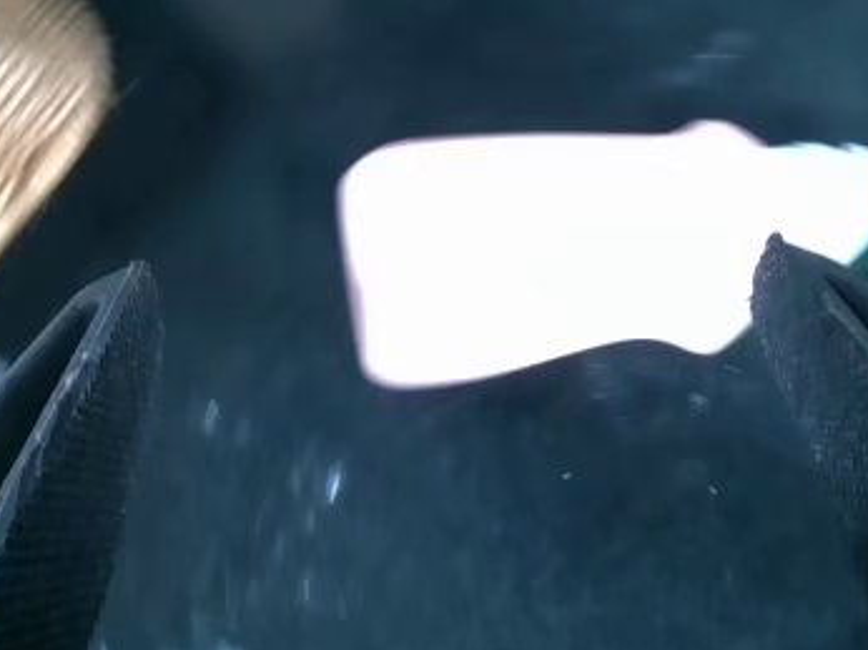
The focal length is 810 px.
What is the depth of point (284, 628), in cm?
21.1
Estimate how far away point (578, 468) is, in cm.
20.6
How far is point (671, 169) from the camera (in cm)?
17.5
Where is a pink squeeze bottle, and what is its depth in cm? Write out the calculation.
Pixel: (583, 259)
Edges: (608, 133), (628, 340)
Size in pixels = √((628 − 608)² + (340 − 133)²) = 208 px
Real size ≈ 4.6 cm
Depth = focal length × real size / size in pixels = 810 × 4.6 / 208 = 17.9 cm
